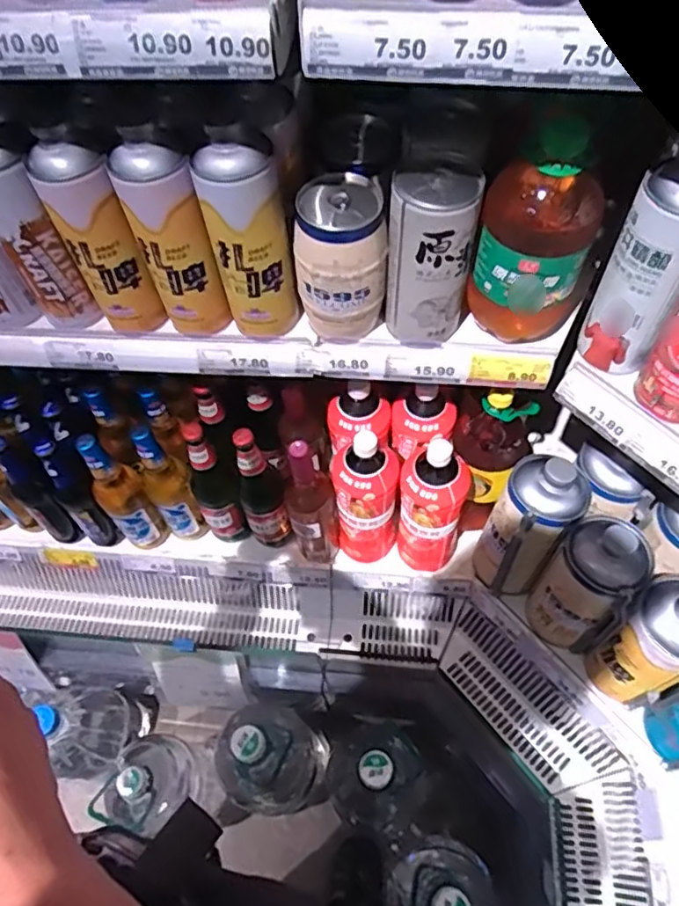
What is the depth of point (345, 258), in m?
0.61
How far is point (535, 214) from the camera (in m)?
0.58
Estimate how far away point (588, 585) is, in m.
0.78
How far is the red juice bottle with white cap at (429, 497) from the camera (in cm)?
87.9
